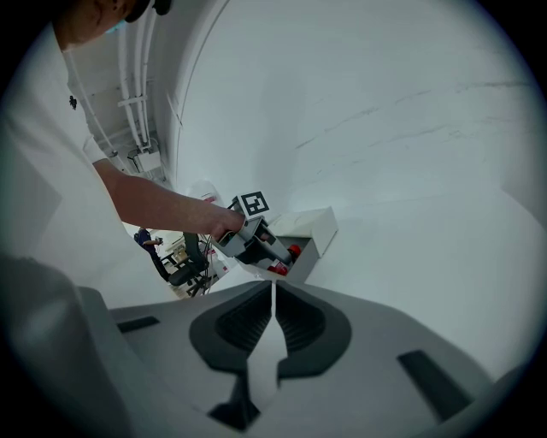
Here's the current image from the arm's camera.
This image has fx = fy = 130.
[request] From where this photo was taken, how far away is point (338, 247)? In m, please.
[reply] 0.28
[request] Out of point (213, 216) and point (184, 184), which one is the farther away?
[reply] point (184, 184)
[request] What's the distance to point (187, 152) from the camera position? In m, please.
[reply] 1.22
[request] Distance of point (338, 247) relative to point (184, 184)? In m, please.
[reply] 2.52
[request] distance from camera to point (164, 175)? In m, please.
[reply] 3.41
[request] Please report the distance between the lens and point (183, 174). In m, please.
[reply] 1.74
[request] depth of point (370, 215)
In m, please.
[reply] 0.32
